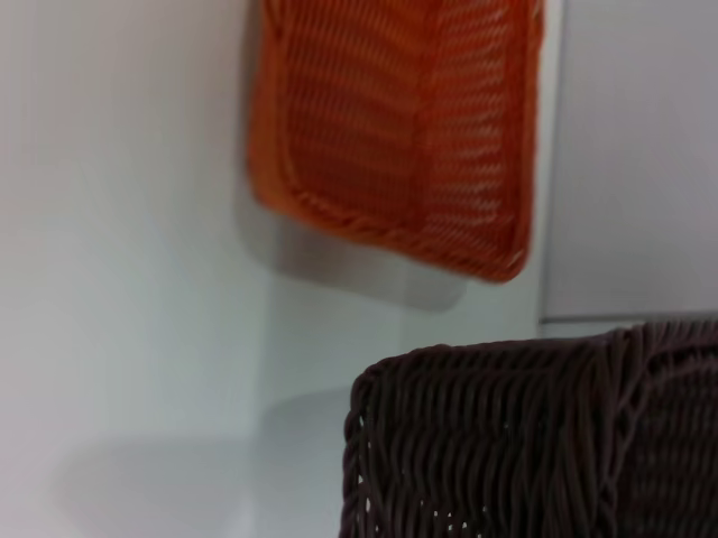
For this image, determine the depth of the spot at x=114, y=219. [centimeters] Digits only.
36.5
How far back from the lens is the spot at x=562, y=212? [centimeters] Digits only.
57.6
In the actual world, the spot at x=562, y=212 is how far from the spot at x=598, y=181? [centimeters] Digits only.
3.9
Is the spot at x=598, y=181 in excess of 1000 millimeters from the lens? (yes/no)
No
